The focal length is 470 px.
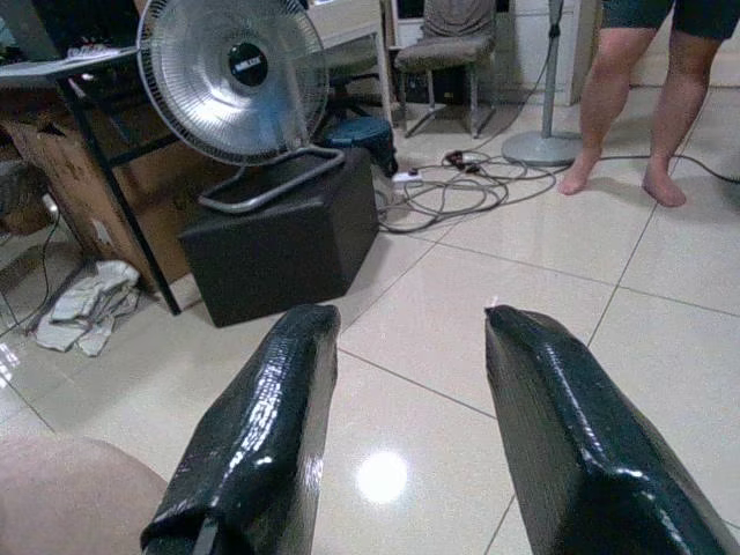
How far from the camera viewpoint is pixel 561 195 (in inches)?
60.39

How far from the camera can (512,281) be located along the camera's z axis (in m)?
1.210

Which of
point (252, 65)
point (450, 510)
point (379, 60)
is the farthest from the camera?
point (379, 60)

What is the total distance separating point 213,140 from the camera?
1.048m

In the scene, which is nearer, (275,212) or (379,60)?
(275,212)

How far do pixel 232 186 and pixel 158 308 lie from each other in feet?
1.403

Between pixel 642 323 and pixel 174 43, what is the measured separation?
1.177m

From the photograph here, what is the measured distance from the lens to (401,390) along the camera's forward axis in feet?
3.221

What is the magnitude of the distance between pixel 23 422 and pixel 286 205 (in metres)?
0.759

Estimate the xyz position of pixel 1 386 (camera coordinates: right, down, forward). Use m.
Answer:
(-0.914, 0.271, 1.150)

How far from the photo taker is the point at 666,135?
4.530 ft

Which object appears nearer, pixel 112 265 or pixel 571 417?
pixel 571 417

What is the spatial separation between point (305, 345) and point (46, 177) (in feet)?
5.546

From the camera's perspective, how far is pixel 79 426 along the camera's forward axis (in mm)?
1013

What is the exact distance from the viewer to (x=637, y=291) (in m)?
1.114

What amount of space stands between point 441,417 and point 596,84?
1051mm

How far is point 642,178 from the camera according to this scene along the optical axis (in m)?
1.555

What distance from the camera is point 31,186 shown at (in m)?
1.396

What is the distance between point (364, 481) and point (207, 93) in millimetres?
868

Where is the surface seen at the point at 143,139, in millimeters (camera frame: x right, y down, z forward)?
(-579, -344, 1177)

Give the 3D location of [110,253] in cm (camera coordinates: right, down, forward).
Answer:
(-80.1, -6.9, 142.2)

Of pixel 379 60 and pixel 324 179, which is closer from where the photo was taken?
pixel 324 179

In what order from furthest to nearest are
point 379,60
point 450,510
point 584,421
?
point 379,60 → point 450,510 → point 584,421
